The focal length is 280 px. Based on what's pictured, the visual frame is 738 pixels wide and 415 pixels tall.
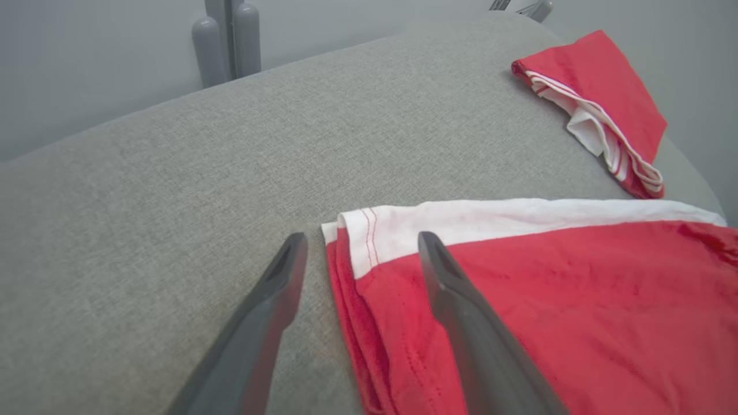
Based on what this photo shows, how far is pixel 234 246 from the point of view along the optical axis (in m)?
0.136

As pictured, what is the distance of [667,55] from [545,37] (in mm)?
669

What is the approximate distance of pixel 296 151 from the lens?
175mm

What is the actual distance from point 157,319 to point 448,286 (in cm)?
11.7

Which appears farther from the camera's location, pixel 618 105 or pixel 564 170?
pixel 618 105

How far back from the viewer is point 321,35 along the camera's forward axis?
57.5cm

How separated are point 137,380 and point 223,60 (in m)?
0.478

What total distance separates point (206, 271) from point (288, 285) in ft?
0.226

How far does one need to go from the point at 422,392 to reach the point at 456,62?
0.285 metres

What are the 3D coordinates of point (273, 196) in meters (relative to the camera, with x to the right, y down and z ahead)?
(-0.051, -0.003, 0.155)

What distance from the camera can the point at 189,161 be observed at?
155 millimetres

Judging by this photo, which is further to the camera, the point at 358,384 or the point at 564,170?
the point at 564,170

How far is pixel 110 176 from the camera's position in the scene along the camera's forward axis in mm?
140

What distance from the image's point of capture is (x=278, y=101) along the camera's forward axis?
19.5 centimetres

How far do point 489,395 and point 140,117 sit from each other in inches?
8.27

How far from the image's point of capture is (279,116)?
0.188m

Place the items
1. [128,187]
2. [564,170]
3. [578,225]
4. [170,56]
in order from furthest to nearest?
[170,56]
[564,170]
[578,225]
[128,187]

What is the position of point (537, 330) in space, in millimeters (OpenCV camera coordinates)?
(79, 61, 131)

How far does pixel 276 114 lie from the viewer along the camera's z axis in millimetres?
188

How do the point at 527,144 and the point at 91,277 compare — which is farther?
the point at 527,144

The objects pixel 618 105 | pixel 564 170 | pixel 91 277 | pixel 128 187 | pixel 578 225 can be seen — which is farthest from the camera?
pixel 618 105

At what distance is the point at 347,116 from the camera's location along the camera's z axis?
0.203 meters

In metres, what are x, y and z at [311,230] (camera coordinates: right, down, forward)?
(-0.030, 0.016, 0.149)
